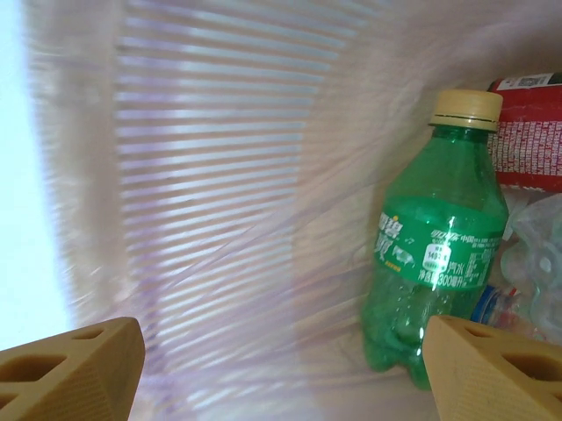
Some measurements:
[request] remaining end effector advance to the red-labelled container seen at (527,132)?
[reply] Around 100 mm forward.
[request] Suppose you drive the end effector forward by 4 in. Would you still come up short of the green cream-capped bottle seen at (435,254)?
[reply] no
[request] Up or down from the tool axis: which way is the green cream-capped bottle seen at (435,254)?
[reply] Go down.
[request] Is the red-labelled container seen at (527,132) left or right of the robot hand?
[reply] From what I can see, right.
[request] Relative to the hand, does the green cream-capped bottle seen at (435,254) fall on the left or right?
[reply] Pretty sure it's right.
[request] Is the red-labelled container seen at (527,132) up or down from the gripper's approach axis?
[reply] Move the gripper up.
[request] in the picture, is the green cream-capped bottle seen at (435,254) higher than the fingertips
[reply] Yes.
